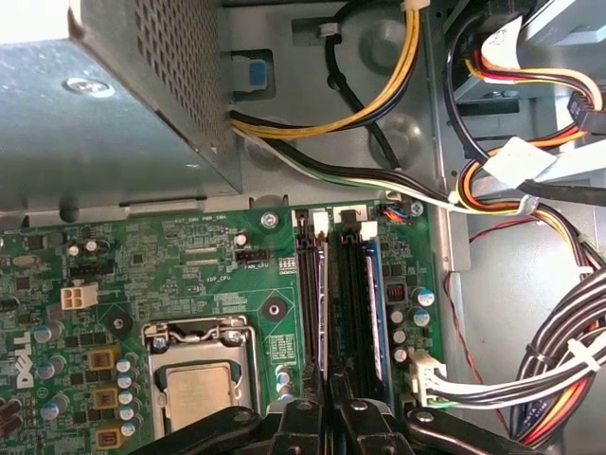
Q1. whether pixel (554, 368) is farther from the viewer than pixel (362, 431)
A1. Yes.

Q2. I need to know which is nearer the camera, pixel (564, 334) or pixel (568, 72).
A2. Pixel (568, 72).

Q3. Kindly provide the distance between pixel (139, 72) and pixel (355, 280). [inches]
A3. 5.3 in.

